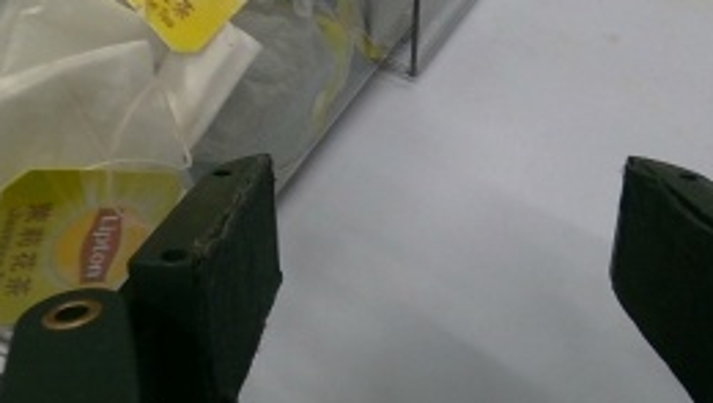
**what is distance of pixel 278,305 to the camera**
Pixel 278,305 sits about 137 mm away.

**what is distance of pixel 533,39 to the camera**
Pixel 533,39 sits about 185 mm away.

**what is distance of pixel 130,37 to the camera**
Pixel 130,37 sits about 109 mm away.

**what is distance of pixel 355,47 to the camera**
Pixel 355,47 sits about 153 mm away.

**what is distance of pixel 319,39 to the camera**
Pixel 319,39 sits about 138 mm away.

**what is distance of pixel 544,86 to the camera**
Pixel 544,86 sits about 173 mm away.

